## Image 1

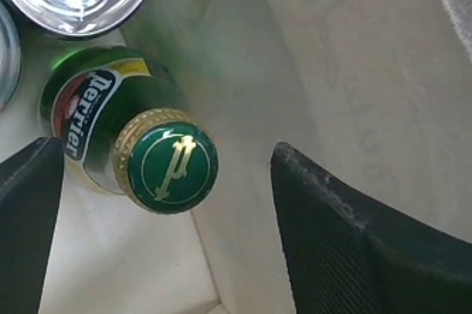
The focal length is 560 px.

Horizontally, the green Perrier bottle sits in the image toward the left.
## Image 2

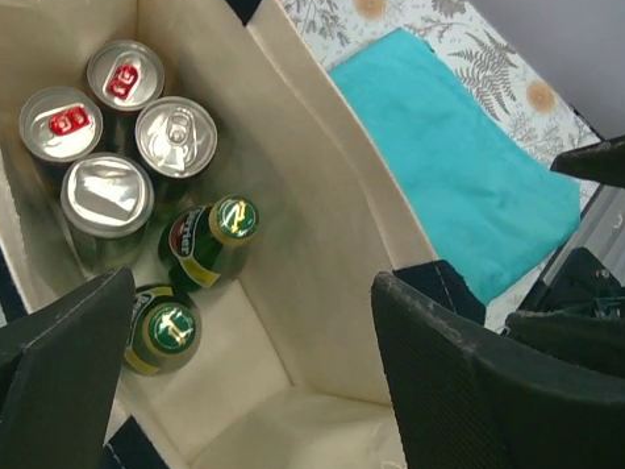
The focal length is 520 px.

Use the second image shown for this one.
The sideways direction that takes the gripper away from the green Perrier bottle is right.
